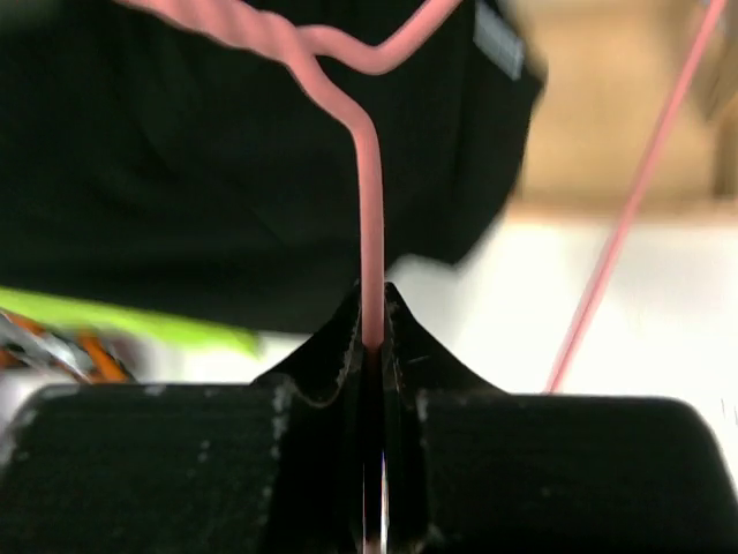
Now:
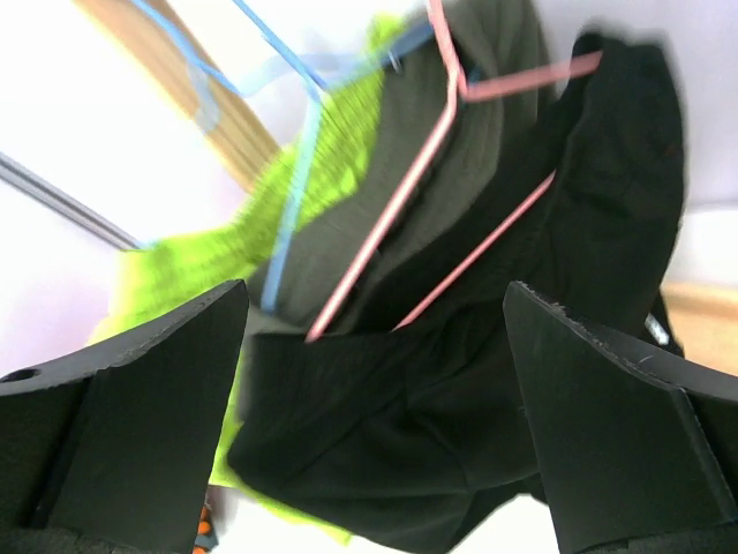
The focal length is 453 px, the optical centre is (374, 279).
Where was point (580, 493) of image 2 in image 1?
on the gripper
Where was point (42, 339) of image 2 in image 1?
out of view
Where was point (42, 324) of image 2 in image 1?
out of view
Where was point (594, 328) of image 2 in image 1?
on the gripper
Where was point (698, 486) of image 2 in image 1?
on the gripper
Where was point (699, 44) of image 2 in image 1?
out of view
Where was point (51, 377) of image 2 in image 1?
on the gripper
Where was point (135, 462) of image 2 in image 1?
on the gripper
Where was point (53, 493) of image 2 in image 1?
on the gripper
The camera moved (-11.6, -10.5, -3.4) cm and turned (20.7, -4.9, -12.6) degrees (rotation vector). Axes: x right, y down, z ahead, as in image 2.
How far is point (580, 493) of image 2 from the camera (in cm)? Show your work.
In image 1: it moves with the camera, so can't triangulate
Depth ≈ 9.7 cm
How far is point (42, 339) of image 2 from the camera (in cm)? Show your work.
In image 1: out of view, so can't triangulate
Depth ≈ 81.3 cm
